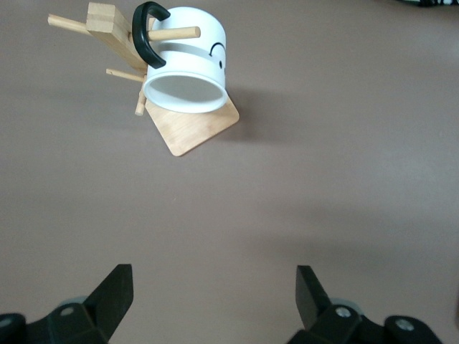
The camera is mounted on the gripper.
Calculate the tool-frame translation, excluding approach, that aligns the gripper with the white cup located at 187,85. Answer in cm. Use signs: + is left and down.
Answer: +3.9, -14.8
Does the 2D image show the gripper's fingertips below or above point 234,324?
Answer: above
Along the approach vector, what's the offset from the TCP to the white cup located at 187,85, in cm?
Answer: 15.8
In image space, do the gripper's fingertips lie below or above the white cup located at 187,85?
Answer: below
